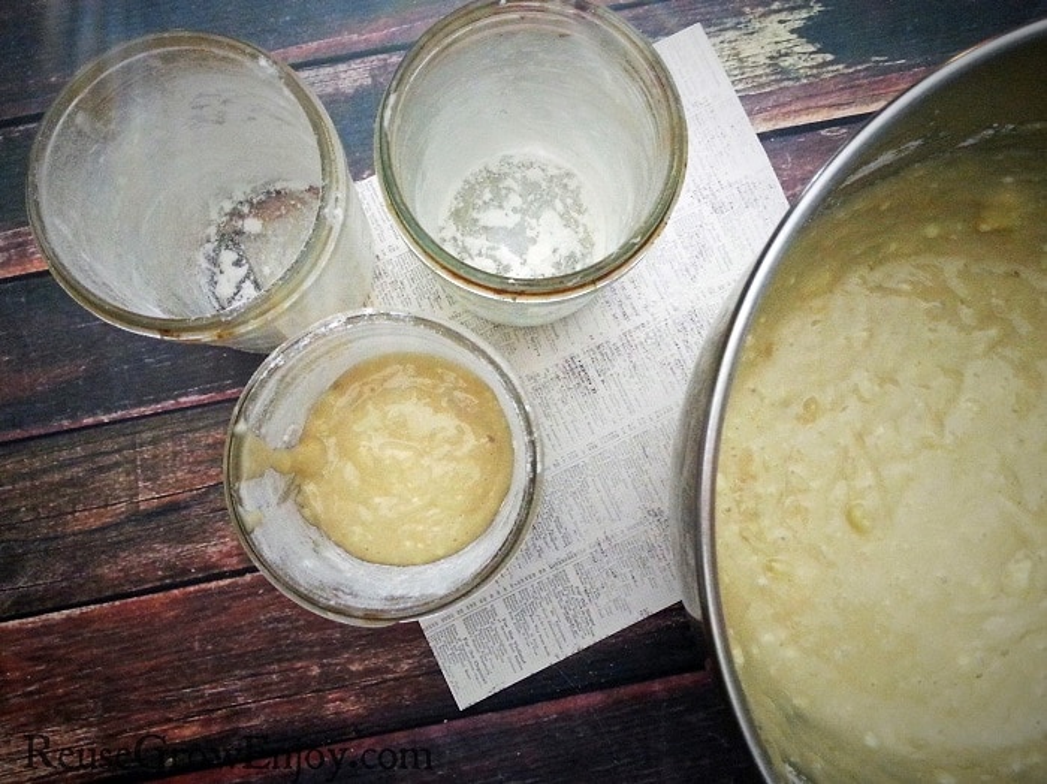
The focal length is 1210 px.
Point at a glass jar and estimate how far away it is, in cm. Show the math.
Pixel: (199, 195)
Opposite edges: (50, 111), (367, 294)
Size in pixels = √((367 − 50)² + (294 − 111)²) = 366 px
True size ≈ 10.9 cm
Distance = focal length × true size / size in pixels = 1210 × 10.9 / 366 = 36.0 cm
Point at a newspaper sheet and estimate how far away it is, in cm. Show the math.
Pixel: (605, 398)
Opposite edges: (467, 703), (718, 63)
Size in pixels = √((718 − 467)² + (703 − 63)²) = 687 px
True size ≈ 22.2 cm
Distance = focal length × true size / size in pixels = 1210 × 22.2 / 687 = 39.1 cm
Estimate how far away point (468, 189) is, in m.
0.391
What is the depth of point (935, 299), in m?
0.360
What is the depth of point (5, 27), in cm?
40.8
